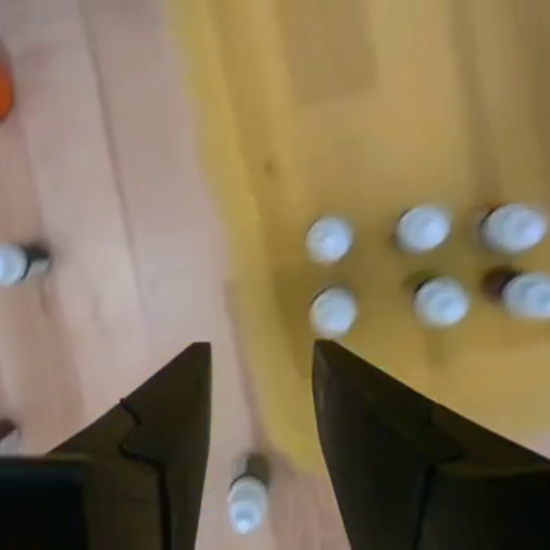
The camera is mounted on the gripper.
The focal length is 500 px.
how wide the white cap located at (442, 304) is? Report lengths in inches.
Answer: Around 0.8in.
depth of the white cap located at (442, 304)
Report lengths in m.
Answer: Around 0.192m.
